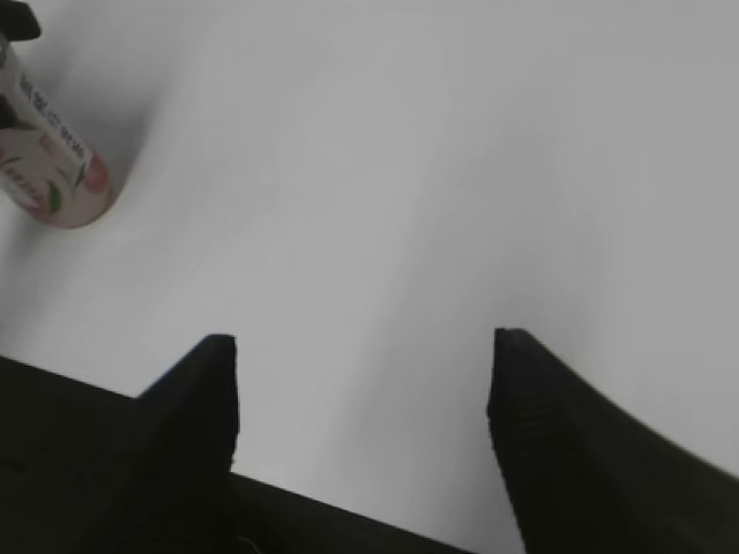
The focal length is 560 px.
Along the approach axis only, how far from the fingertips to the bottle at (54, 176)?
26.7 centimetres
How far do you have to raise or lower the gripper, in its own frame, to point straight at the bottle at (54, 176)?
down by 3.3 centimetres
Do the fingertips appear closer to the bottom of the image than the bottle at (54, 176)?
yes
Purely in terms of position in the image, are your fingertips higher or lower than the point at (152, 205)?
lower
